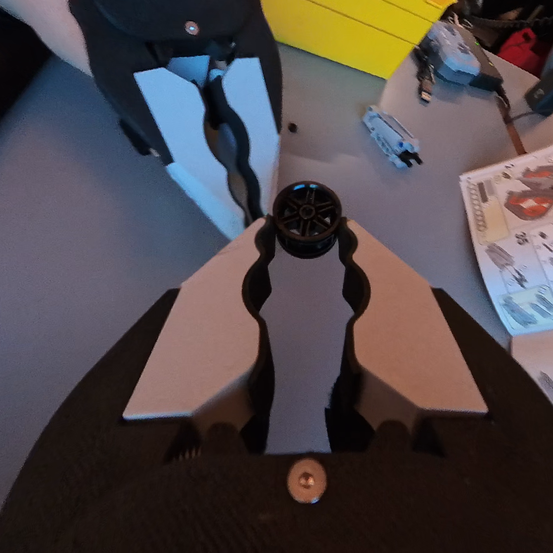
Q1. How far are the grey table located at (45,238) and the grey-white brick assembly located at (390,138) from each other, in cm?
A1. Approximately 28.4 centimetres.

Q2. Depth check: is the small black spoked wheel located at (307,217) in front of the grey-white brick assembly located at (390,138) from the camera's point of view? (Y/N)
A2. Y

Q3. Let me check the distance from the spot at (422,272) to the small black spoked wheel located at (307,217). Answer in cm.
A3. approx 16.3 centimetres

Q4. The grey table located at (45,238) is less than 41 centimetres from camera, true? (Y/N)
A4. Y

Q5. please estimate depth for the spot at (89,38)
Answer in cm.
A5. 14.0 centimetres or so.

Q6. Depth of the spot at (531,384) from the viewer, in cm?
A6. The depth is 6.5 centimetres.

